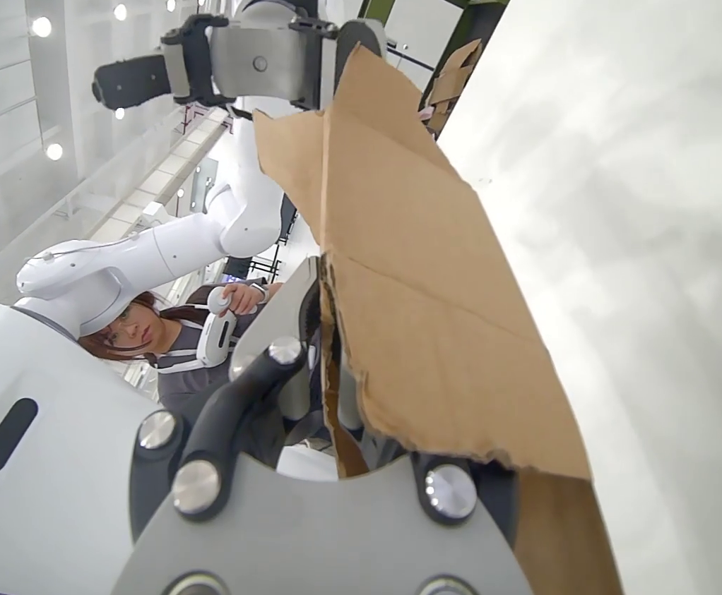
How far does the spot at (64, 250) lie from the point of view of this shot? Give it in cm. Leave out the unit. 43.9
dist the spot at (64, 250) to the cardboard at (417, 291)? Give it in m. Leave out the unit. 0.568
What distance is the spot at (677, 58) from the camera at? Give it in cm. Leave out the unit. 22.3
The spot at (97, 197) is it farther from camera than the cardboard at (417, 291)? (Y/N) Y
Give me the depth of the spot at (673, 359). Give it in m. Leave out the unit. 0.214
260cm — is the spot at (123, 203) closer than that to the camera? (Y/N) N
